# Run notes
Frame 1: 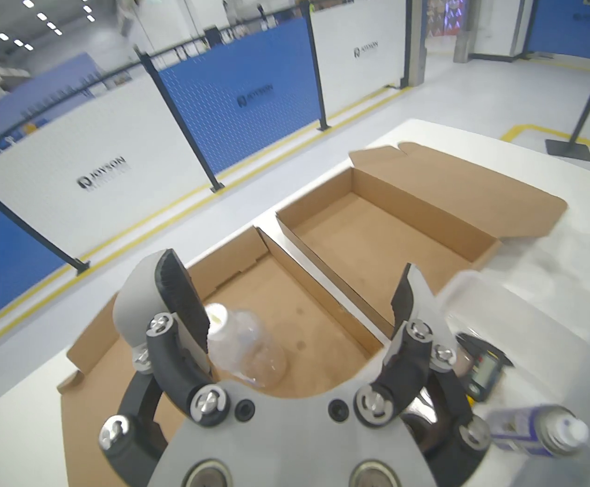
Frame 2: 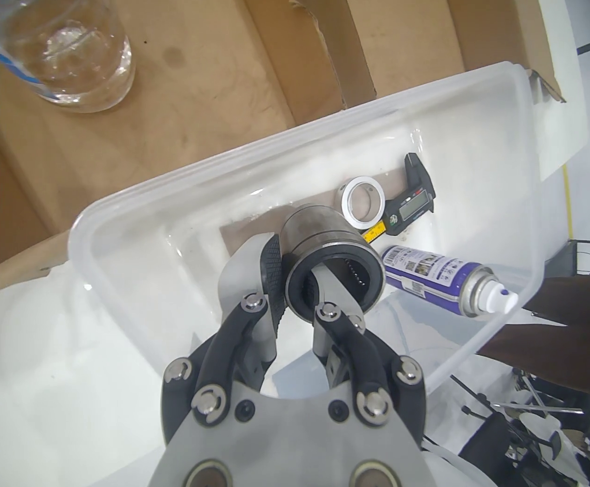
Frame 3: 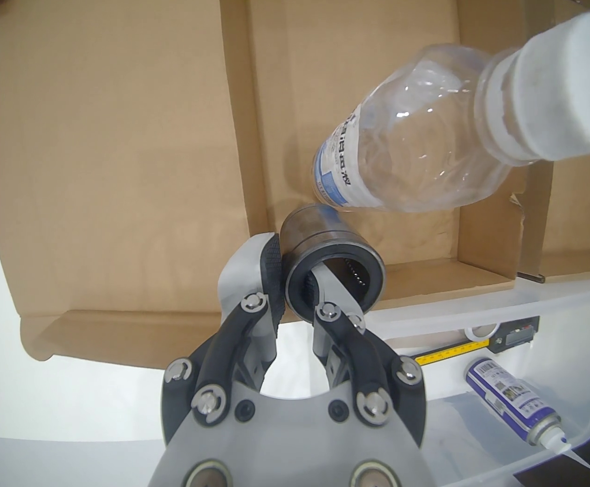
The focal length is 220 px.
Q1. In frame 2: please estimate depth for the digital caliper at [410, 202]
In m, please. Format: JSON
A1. {"estimate_m": 0.23}

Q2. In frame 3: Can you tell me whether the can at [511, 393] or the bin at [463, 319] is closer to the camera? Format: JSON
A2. {"estimate": "bin"}

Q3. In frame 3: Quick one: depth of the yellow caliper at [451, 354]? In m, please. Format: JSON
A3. {"estimate_m": 0.26}

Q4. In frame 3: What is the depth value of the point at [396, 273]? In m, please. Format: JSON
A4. {"estimate_m": 0.23}

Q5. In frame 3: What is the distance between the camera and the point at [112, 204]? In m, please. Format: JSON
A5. {"estimate_m": 0.17}

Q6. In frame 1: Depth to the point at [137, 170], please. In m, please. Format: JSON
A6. {"estimate_m": 1.90}

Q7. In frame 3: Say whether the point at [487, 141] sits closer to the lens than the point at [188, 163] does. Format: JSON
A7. {"estimate": true}

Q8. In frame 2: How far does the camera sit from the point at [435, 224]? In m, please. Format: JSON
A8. {"estimate_m": 0.27}

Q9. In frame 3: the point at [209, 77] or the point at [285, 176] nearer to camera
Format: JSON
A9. {"estimate": "point at [209, 77]"}

